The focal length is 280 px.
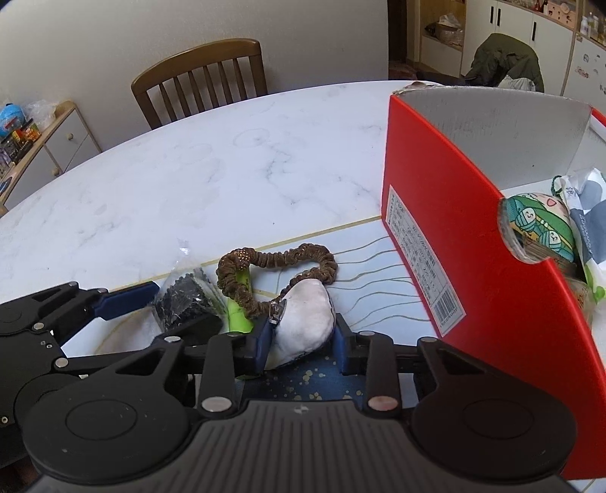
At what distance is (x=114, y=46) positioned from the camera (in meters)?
0.637

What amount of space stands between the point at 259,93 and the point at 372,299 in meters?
0.892

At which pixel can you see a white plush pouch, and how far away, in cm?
(303, 322), 12.4 cm

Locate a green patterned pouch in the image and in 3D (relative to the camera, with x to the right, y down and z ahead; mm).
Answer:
(538,228), at (182, -19, 159)

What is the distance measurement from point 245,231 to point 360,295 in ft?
0.358

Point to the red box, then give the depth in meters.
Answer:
(466,266), 0.116 meters

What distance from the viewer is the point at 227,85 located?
0.831 meters

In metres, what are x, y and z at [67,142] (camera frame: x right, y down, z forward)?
(-0.823, -0.393, 0.691)

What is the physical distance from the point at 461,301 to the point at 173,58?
997 mm

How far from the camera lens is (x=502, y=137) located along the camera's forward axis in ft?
0.570

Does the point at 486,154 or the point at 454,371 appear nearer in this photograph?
the point at 454,371

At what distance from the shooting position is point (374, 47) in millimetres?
914

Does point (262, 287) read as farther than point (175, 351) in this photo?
Yes

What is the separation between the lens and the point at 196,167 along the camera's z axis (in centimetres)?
30.2

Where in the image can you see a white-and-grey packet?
(591, 216)

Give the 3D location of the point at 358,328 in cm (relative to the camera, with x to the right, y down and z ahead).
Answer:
(3.7, 4.8, 17.5)

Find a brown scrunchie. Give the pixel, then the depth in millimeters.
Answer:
(277, 273), 204 millimeters

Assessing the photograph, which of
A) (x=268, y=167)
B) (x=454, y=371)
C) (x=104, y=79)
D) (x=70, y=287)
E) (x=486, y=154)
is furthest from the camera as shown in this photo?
(x=104, y=79)

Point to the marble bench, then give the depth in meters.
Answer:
(235, 175), 0.282 meters

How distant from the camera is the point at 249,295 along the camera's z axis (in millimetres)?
167

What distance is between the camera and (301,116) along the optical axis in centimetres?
33.7

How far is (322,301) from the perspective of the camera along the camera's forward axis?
132mm

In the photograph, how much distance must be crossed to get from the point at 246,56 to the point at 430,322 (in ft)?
3.007
